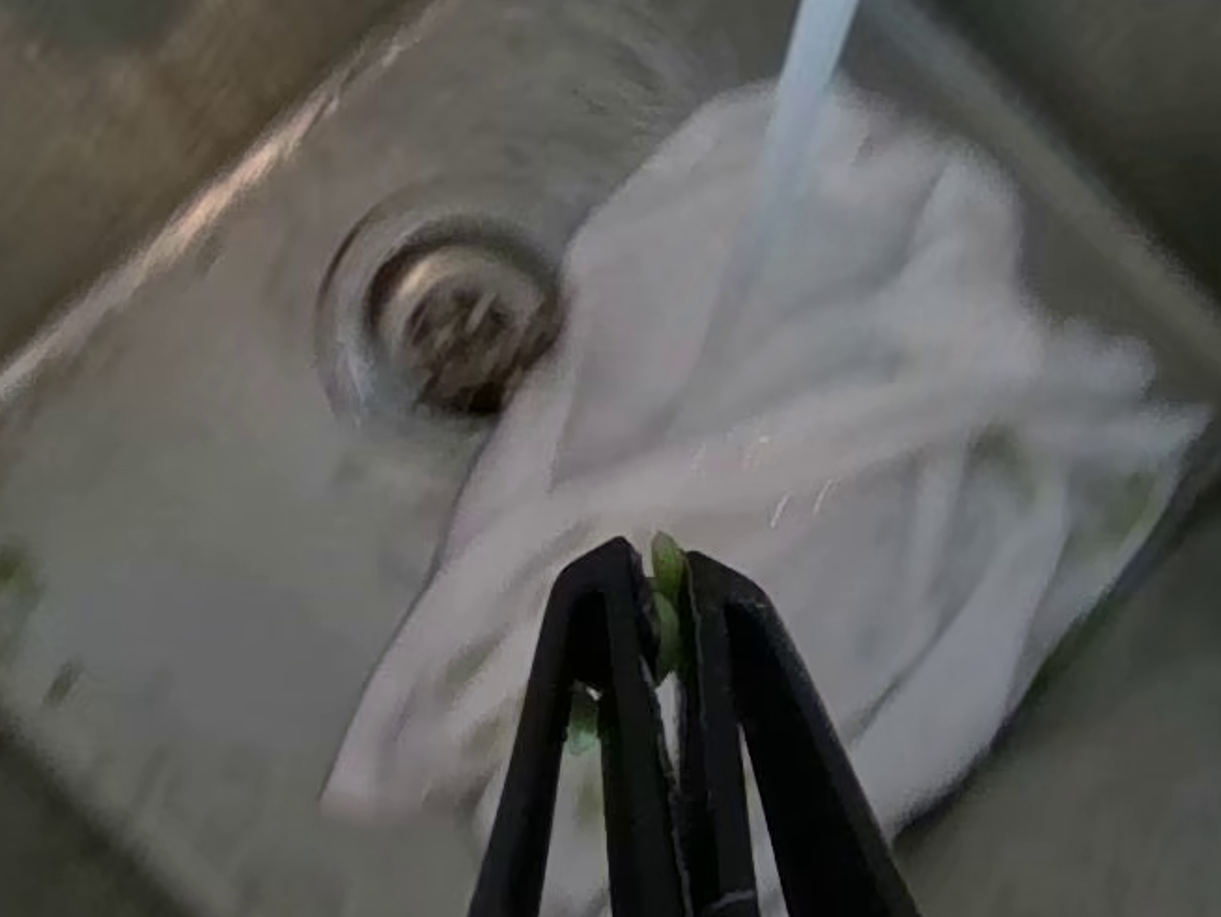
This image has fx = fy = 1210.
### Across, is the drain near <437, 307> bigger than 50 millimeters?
yes

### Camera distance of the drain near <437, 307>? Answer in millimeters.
520 millimeters or so.

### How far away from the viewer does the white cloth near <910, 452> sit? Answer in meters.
Close to 0.506 meters.

